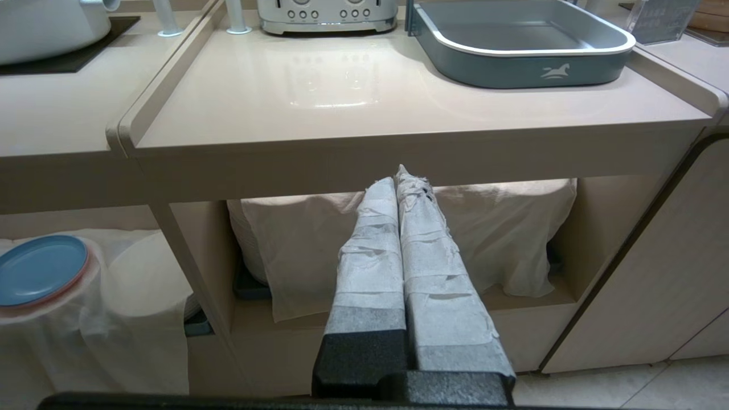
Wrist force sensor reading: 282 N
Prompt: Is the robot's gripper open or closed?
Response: Closed

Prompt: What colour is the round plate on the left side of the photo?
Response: Blue

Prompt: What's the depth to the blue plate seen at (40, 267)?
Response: It's about 33.3 in away.

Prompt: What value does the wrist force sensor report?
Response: The wrist force sensor reports 282 N.

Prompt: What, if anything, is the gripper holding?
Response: The gripper isn't holding anything.

